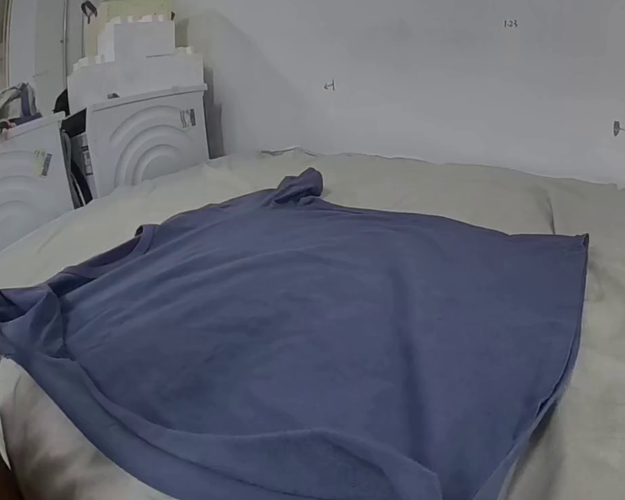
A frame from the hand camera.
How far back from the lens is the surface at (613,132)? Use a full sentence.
The picture puts the surface at (613,132) at a depth of 0.838 m.

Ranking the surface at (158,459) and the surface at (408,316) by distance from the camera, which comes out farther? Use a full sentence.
Of the surface at (158,459) and the surface at (408,316), the more remote from the camera is the surface at (408,316).

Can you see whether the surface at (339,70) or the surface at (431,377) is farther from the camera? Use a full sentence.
Ranking the surface at (339,70) and the surface at (431,377) by depth, the farther comes out as the surface at (339,70).

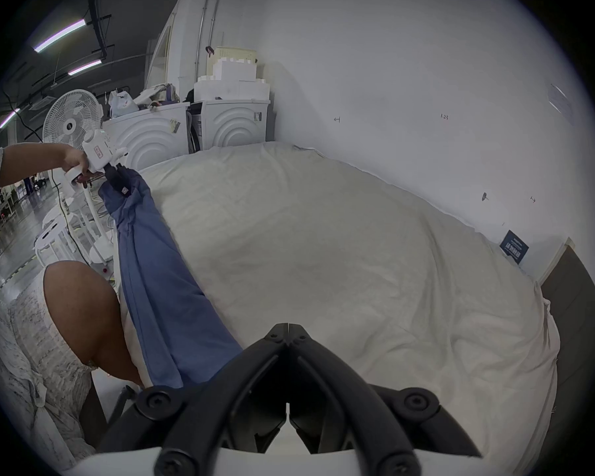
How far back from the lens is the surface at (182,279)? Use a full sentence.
The picture puts the surface at (182,279) at a depth of 0.282 m.

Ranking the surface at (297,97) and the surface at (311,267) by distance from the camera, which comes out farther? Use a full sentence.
Of the surface at (297,97) and the surface at (311,267), the more remote from the camera is the surface at (297,97).

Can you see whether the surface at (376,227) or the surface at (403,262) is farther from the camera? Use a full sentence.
Ranking the surface at (376,227) and the surface at (403,262) by depth, the farther comes out as the surface at (376,227).

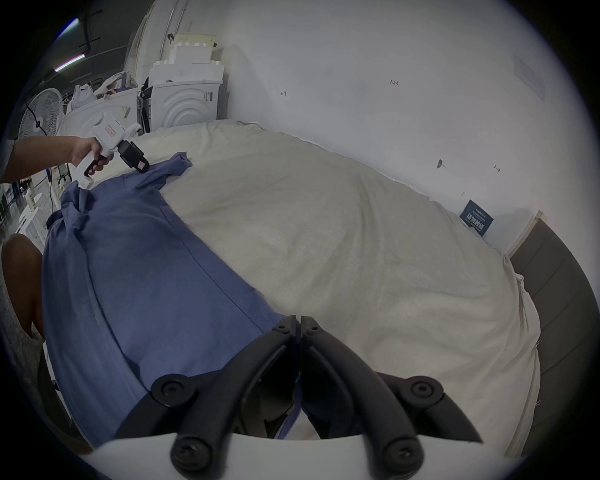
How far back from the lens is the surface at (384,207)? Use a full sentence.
The picture puts the surface at (384,207) at a depth of 0.414 m.

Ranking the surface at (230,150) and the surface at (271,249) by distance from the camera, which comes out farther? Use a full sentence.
Of the surface at (230,150) and the surface at (271,249), the more remote from the camera is the surface at (230,150).

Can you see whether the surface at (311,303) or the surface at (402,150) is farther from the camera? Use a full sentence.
Ranking the surface at (311,303) and the surface at (402,150) by depth, the farther comes out as the surface at (402,150).

